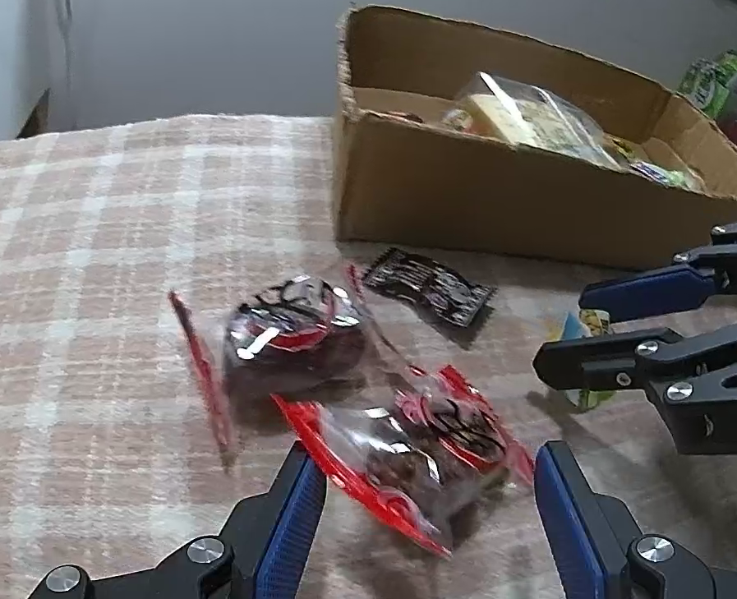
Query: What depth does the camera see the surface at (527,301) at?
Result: 219 mm
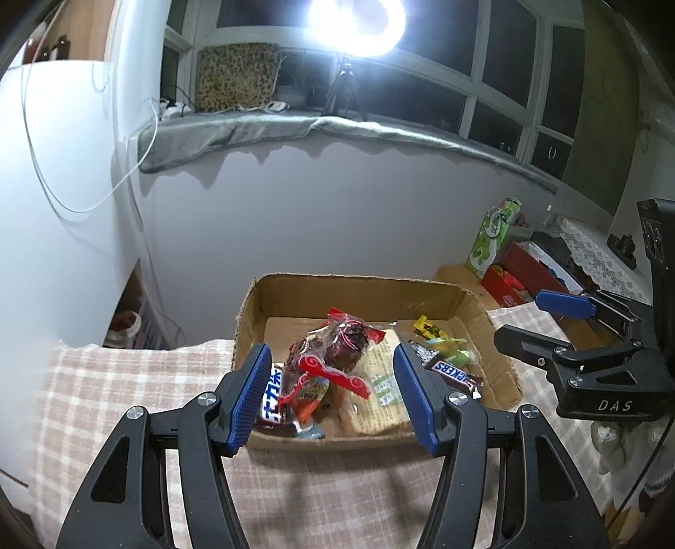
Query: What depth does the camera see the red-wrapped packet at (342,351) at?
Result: 188 mm
